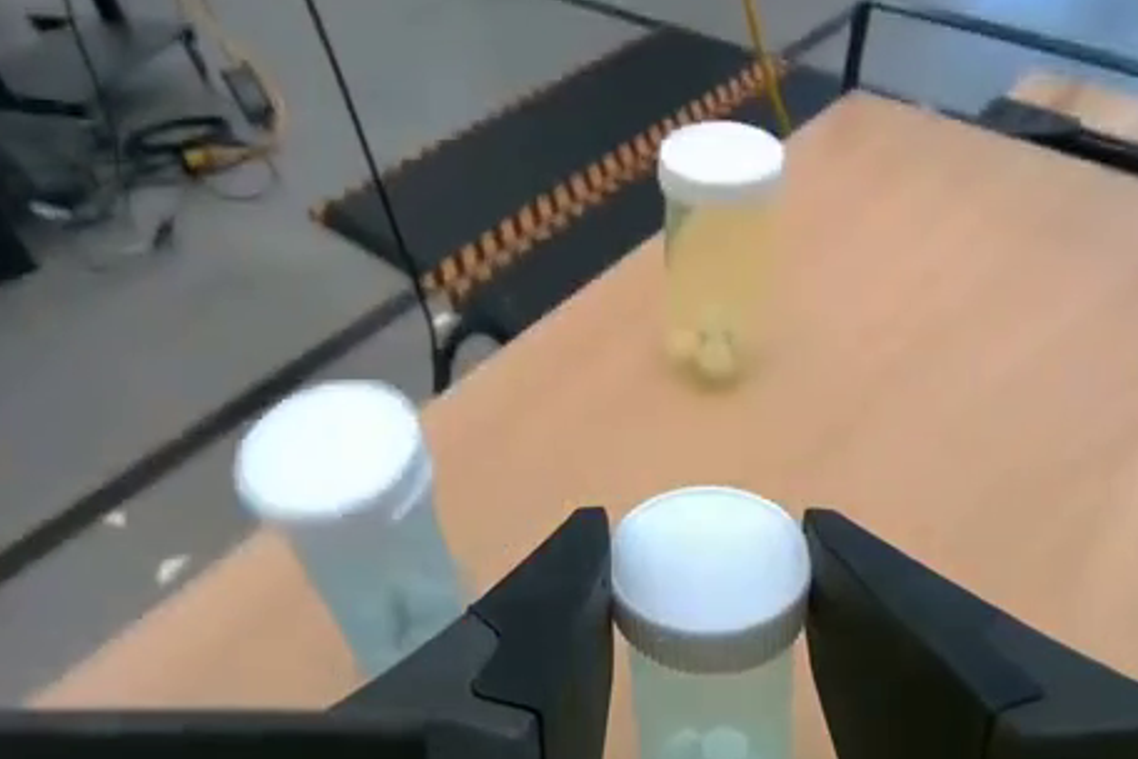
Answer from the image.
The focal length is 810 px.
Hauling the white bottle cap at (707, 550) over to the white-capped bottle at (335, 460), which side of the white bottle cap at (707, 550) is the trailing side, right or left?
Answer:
Right.
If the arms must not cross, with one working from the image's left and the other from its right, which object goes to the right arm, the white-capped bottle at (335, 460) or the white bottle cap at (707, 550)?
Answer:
The white bottle cap.
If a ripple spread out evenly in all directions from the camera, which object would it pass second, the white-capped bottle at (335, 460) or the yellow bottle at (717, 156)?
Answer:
The yellow bottle.
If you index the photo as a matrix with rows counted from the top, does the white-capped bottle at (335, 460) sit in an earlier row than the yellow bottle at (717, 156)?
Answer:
No.
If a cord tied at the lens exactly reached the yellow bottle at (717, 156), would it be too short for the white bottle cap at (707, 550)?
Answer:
No.
